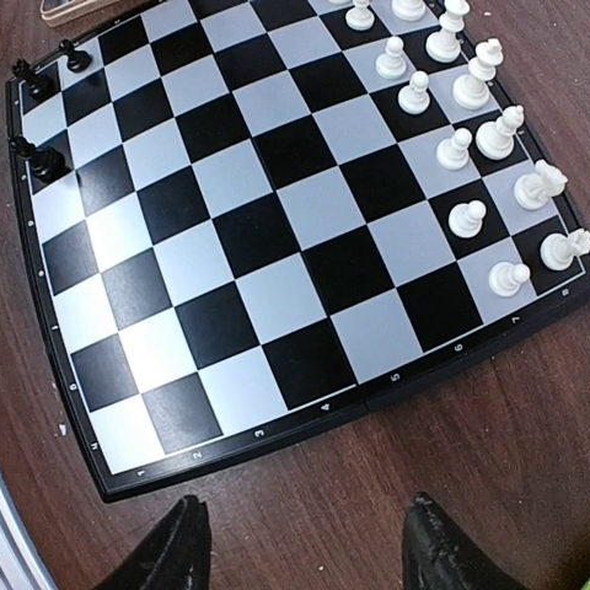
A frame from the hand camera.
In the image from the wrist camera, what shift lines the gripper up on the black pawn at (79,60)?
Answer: 13.7 cm to the left / 13.5 cm up
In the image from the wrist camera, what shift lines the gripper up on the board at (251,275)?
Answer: 2.3 cm to the left / 1.9 cm up
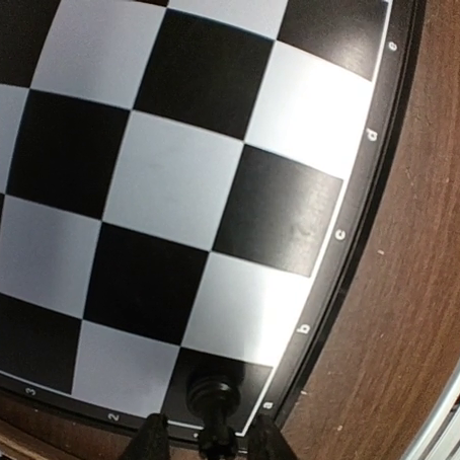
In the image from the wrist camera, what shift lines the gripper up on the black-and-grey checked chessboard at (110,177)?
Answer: 2.7 cm to the left / 6.9 cm up
